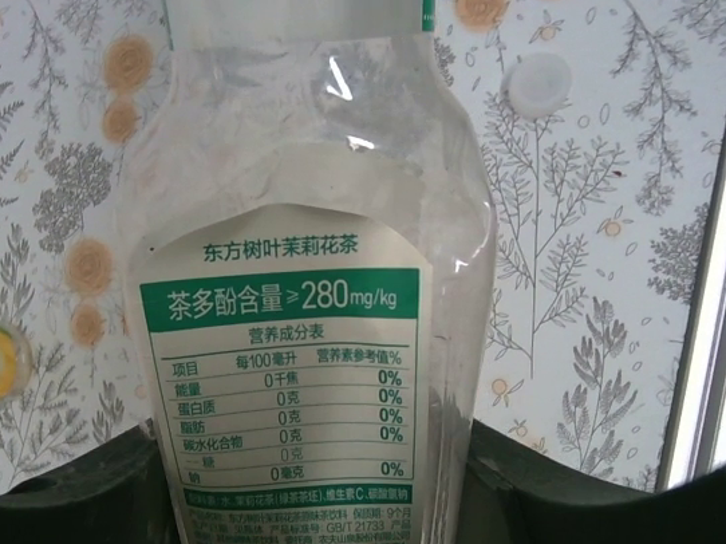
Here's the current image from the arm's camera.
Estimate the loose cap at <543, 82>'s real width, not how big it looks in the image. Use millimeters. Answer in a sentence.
Edge to edge, the loose cap at <543, 82> spans 38mm.
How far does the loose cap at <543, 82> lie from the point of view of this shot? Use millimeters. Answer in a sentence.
Relative to the camera, the loose cap at <543, 82> sits at a depth of 298mm.
